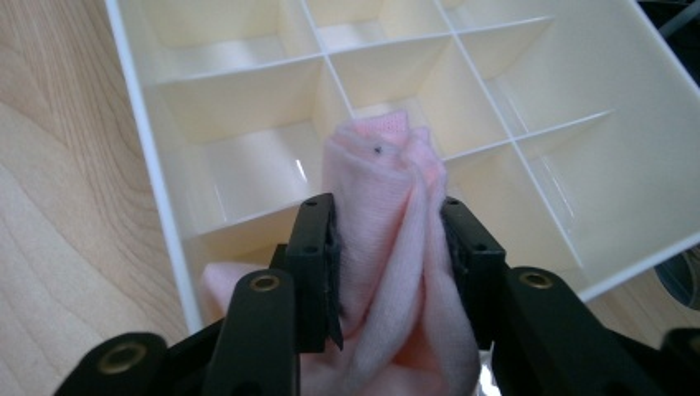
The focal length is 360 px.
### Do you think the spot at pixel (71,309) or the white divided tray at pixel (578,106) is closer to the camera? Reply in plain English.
Out of the spot at pixel (71,309) and the white divided tray at pixel (578,106), closest to the camera is the spot at pixel (71,309).

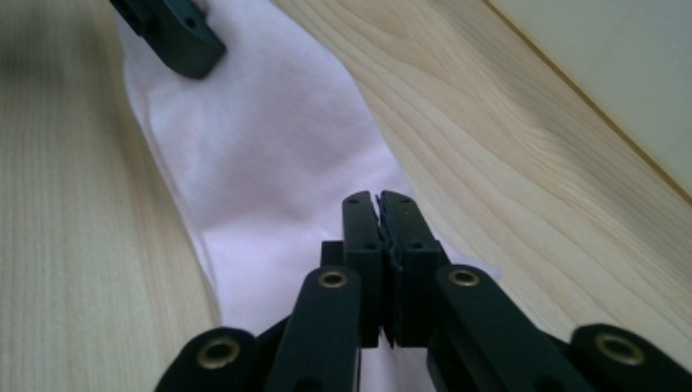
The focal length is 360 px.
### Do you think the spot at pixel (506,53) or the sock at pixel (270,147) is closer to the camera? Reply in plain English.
Out of the spot at pixel (506,53) and the sock at pixel (270,147), closest to the camera is the sock at pixel (270,147).

